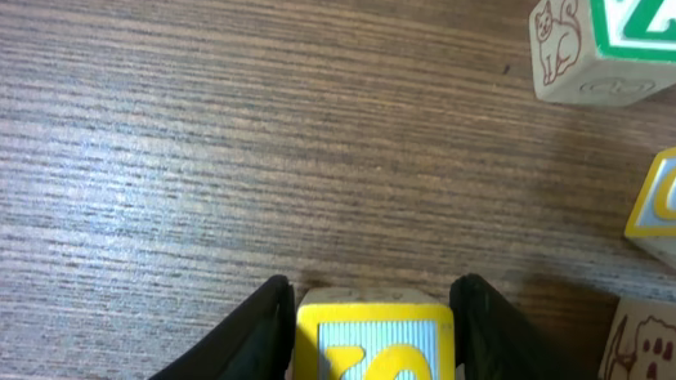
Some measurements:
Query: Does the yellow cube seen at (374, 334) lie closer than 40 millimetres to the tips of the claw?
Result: yep
